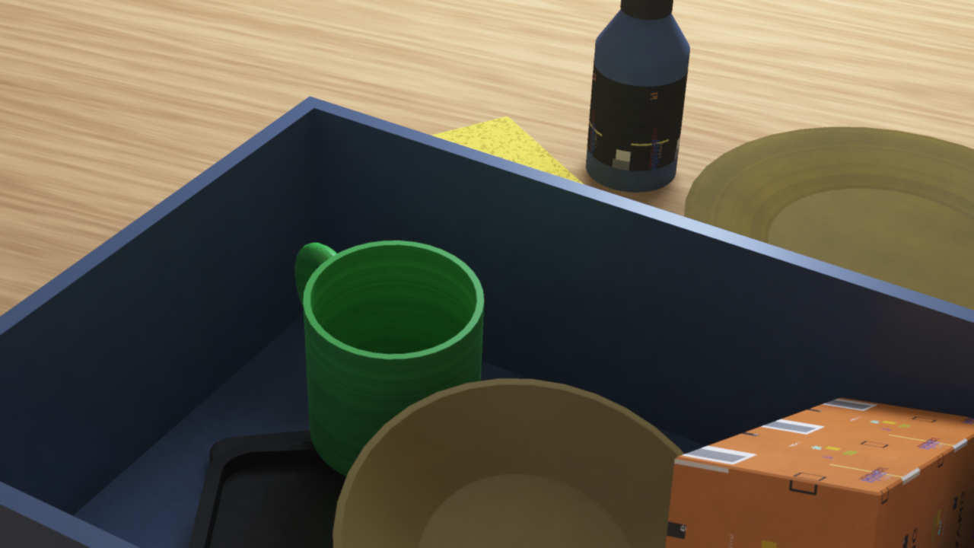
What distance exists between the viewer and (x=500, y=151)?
37.04 inches

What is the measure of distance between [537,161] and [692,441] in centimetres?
21.2

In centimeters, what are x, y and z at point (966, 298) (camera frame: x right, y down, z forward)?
(26.2, 1.4, 89.7)

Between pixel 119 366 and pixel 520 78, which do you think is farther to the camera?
pixel 520 78

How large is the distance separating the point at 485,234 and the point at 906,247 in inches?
10.95

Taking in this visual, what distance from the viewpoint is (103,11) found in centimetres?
115.7

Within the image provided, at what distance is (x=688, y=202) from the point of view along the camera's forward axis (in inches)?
37.06

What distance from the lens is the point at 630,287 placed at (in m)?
0.766

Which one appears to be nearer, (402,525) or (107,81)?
(402,525)

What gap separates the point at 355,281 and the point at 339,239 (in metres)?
0.111

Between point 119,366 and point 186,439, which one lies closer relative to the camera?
point 119,366

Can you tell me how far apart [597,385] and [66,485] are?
0.257 metres

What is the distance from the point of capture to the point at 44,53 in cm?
110.2

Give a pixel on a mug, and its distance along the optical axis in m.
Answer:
[383,319], 0.762 m

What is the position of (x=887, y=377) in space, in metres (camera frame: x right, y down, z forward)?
(0.175, 0.045, 0.718)

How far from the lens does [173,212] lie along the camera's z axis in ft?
2.407

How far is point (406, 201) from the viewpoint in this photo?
811 millimetres

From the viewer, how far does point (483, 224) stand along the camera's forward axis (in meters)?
0.793
